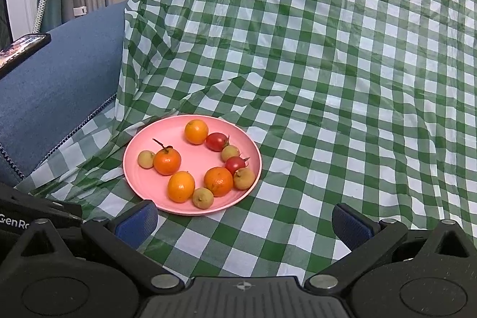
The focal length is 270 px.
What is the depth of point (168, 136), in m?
0.424
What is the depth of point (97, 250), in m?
0.070
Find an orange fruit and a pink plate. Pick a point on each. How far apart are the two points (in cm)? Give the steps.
Orange fruit: at (218, 181), depth ≈ 34.1 cm
Pink plate: at (146, 182), depth ≈ 35.4 cm
Difference across the image ≈ 10.3 cm
Depth difference = 35.4 - 34.1 = 1.3 cm
Straight-line distance = sqrt(difference across the image^2 + depth difference^2) = sqrt(10.3^2 + 1.3^2) = 10.4 cm
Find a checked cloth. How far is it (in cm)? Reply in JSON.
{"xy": [378, 72], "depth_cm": 56.5}
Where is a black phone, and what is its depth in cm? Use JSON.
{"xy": [23, 48], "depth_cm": 29.5}
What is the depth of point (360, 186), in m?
0.396
